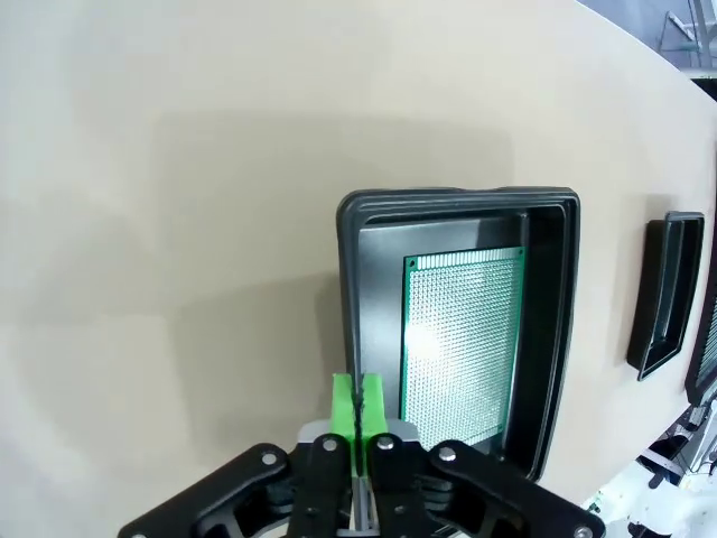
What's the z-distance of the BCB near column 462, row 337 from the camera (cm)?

Approximately 18.3 centimetres.

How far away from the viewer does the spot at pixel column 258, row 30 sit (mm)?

Looks like 169 millimetres.

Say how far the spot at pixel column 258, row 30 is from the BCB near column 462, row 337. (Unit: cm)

It comes to 17.9 centimetres.

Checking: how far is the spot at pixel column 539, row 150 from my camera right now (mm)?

Its depth is about 260 millimetres.

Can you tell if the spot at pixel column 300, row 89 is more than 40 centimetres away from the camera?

No

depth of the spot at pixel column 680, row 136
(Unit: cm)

The camera is 36.6 centimetres from the spot at pixel column 680, row 136.

